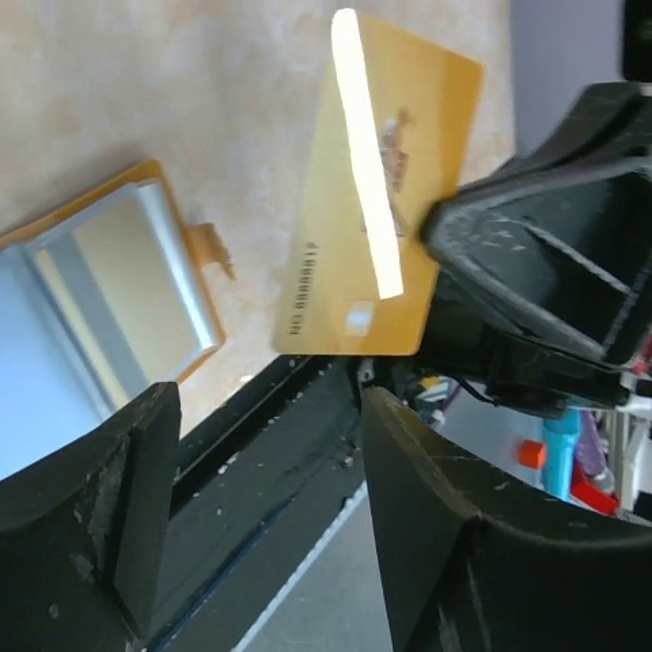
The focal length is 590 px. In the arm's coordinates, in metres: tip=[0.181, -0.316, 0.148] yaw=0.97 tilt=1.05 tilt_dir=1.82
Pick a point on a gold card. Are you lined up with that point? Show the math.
Gold card: pixel (402, 87)
Going straight down, the gripper lands at: (28, 343)
Offset right in the image ≈ 0.031 m
Offset up in the image ≈ 0.079 m
Image right, in the arm's axes = (cos(yaw), sin(yaw)) = (cos(0.97), sin(0.97)) = (0.565, 0.825)
Image up, in the arm's axes = (-sin(yaw), cos(yaw)) = (-0.825, 0.565)
Move = offset right × image right + offset up × image up = 0.031 × (0.565, 0.825) + 0.079 × (-0.825, 0.565) = (-0.048, 0.070) m
Goal = tip + move = (0.181, -0.316) + (-0.048, 0.070) = (0.133, -0.246) m
Length of the move = √((-0.048)² + 0.070²) = 0.085 m
Lined up (within 0.02 m)? 0.085 ≥ 0.02, so no
